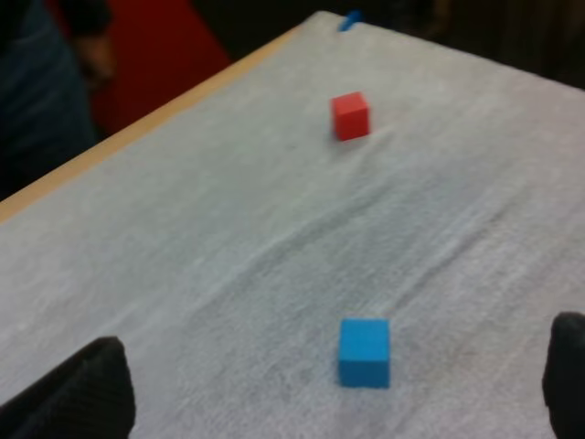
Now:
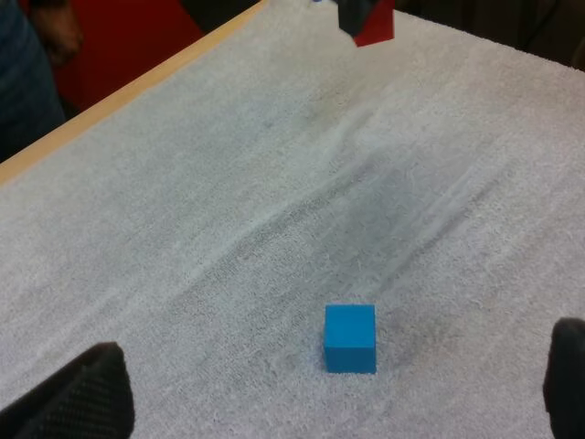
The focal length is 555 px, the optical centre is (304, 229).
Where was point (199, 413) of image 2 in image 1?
[214, 425]
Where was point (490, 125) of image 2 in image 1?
[509, 149]
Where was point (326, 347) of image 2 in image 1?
[341, 361]
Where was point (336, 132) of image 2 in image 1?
[356, 154]
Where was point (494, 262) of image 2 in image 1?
[509, 282]
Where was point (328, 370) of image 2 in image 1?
[342, 385]
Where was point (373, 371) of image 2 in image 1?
[386, 387]
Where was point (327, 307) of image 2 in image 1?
[343, 322]
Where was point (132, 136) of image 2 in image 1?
[160, 158]
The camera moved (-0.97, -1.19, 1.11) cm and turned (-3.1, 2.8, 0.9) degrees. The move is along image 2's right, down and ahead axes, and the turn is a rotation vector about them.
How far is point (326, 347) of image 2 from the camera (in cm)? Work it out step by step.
In image 1: (341, 361)
Lens distortion: small
Corrected for the turn = (341, 361) rotated by (3.1, -2.8, -0.9) degrees = (315, 329)
Disparity in y = 329 - 347 = -18 px
Pixels from centre = 329 - 229 = 100 px
Depth = (focal length * move down - pixels from centre * move ahead) / disparity = (555 * (-1.19) - 100 * 1.11) / (-18) = (-660.45 - 111) / (-18) = -771.45 / (-18) = 42.9 cm
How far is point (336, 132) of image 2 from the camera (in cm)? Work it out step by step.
In image 1: (356, 154)
Lens distortion: small
Corrected for the turn = (356, 154) rotated by (3.1, -2.8, -0.9) degrees = (328, 123)
Disparity in y = 123 - 132 = -9 px, too small to triangulate
Depth by eye ~ 64.7 cm
